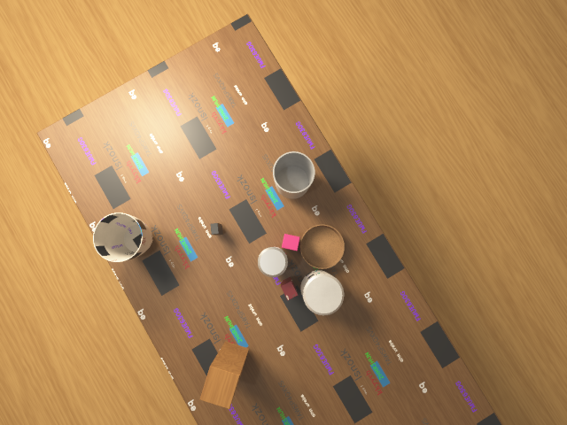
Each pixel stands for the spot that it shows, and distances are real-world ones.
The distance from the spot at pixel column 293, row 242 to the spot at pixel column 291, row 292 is 94 mm.
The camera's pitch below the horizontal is 85°.
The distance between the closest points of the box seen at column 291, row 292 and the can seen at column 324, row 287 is 9 mm.
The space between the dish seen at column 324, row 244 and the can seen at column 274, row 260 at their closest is 30 mm.
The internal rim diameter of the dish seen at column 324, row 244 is 86 mm.
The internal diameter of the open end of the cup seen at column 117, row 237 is 88 mm.
